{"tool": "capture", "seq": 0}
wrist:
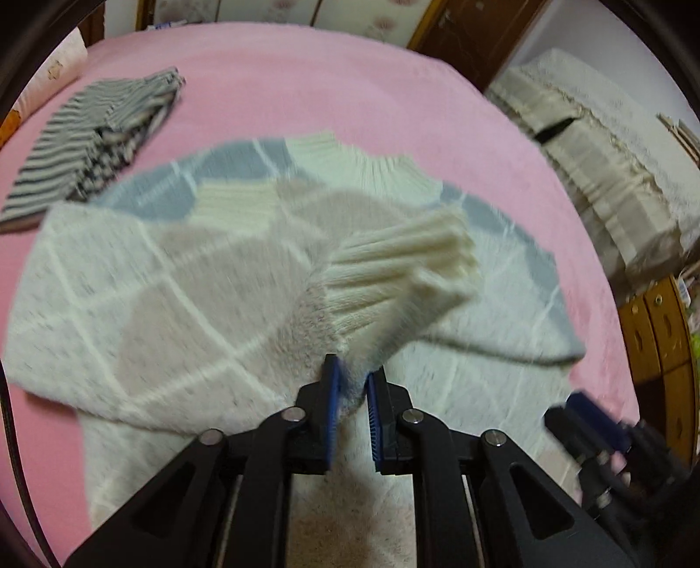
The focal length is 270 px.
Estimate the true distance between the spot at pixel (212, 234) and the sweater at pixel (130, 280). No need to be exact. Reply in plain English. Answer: It's about 6 centimeters.
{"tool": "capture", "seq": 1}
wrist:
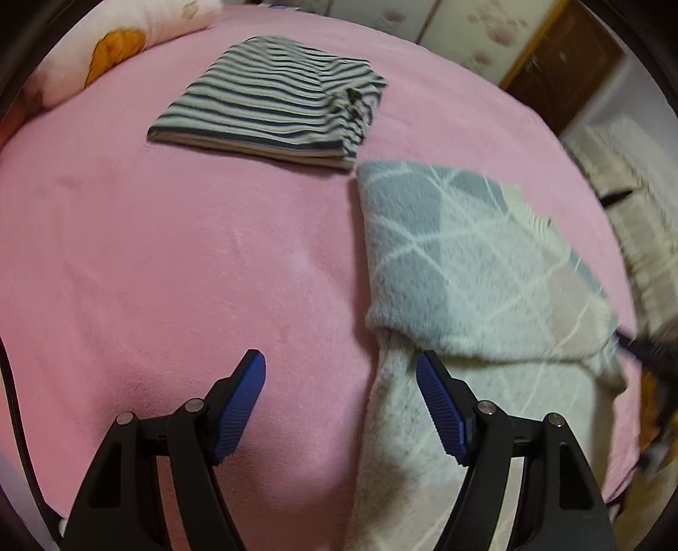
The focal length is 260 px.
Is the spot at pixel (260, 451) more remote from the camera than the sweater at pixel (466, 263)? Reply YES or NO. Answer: NO.
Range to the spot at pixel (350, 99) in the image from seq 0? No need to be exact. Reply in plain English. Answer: About 35 centimeters from the camera.
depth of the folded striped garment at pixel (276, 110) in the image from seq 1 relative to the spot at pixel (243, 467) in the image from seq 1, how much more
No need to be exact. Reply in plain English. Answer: Around 10 centimeters, I think.
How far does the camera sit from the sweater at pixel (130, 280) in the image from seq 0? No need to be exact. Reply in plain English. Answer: Somewhere near 13 centimeters.
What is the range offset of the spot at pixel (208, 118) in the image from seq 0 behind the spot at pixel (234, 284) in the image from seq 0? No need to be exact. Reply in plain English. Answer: Depth difference is 10 centimeters.
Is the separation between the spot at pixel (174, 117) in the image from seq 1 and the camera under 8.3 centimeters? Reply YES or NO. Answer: NO.
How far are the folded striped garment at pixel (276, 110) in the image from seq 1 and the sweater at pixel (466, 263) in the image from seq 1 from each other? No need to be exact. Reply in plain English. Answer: Around 23 centimeters, point to point.
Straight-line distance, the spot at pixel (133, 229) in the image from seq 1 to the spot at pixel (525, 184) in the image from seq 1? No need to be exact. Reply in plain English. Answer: The distance is about 52 centimeters.
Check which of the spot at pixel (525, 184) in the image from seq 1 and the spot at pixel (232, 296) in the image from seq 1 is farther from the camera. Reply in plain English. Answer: It's the spot at pixel (525, 184) in the image from seq 1.
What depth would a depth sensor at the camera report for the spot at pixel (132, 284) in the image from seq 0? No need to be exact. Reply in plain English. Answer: Somewhere near 13 centimeters.
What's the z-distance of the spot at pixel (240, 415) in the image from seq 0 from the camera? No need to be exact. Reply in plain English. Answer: Its depth is about 13 centimeters.
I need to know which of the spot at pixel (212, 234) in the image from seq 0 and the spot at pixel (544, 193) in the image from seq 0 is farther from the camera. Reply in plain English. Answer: The spot at pixel (544, 193) in the image from seq 0 sits farther back.
